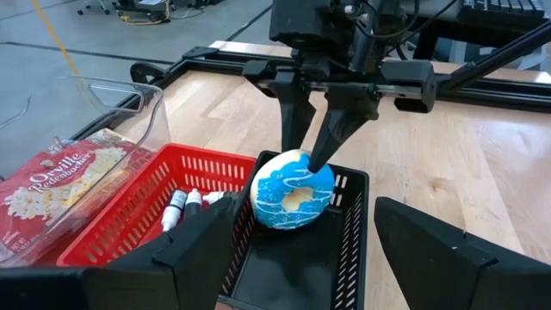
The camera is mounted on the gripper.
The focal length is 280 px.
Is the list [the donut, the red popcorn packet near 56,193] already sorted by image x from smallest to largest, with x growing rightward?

No

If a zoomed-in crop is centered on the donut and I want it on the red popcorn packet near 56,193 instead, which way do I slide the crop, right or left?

Left

